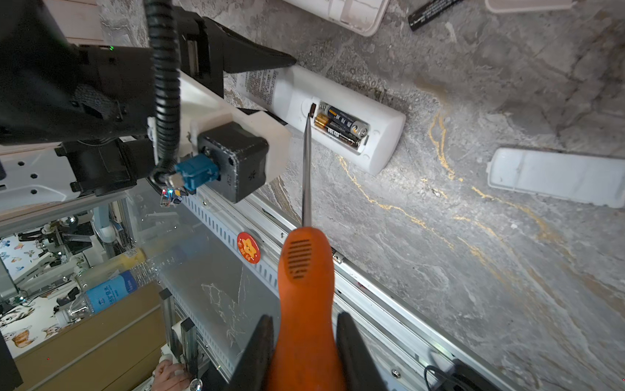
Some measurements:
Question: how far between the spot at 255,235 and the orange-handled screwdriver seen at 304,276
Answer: Around 28.6 centimetres.

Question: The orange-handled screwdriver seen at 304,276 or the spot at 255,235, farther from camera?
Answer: Looks like the spot at 255,235.

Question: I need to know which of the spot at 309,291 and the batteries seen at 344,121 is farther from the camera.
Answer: The batteries seen at 344,121 is the farther one.

